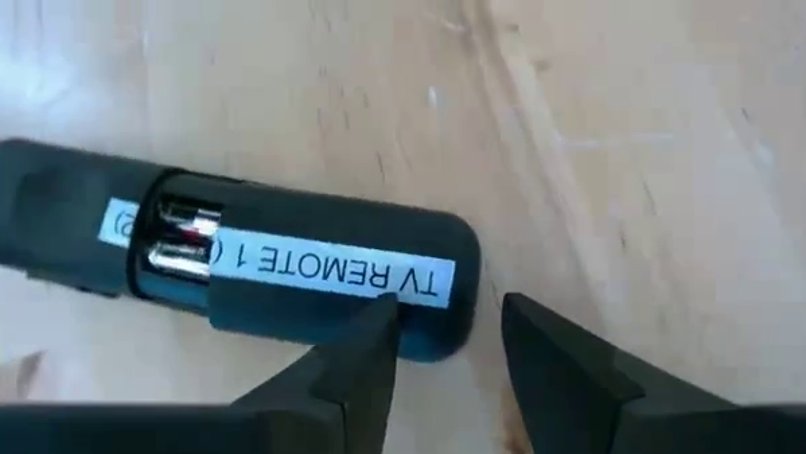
Does aligning the hand with the black remote involve moving right? Return a boolean.
false

